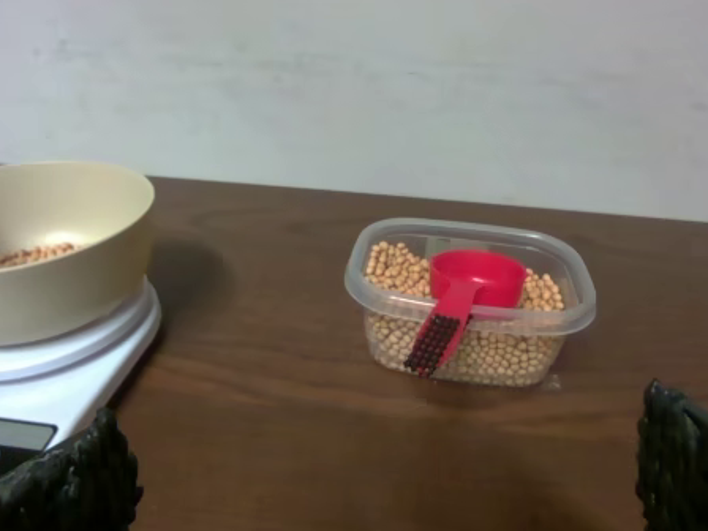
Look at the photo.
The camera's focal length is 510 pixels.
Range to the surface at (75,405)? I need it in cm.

It's roughly 29.3cm from the lens.

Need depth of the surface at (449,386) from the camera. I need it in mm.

Around 346mm.

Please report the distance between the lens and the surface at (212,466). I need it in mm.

Estimated at 286mm.

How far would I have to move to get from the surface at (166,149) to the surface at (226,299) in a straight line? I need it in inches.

Around 11.3in, point to point.

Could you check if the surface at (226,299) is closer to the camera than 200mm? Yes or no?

No.

